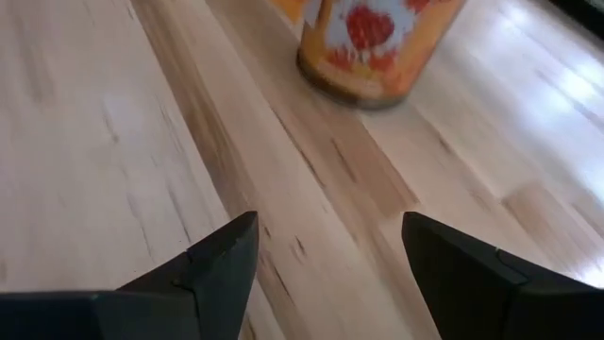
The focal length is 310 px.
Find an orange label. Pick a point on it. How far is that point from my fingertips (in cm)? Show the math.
Where the fingertips would meet: pixel (337, 223), depth ≈ 10.9 cm
Orange label: pixel (370, 39), depth ≈ 14.1 cm
Ahead = object depth - fingertip depth = 14.1 - 10.9 = 3.2 cm
Right of the fingertips ≈ 1.8 cm
Down from the fingertips ≈ -7.9 cm
Straight-line distance = √(ahead² + right² + down²) = √(3.2² + 1.8² + (-7.9)²) = 8.7 cm
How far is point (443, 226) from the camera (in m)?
0.09
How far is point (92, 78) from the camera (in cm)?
14.8
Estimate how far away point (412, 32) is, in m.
0.14
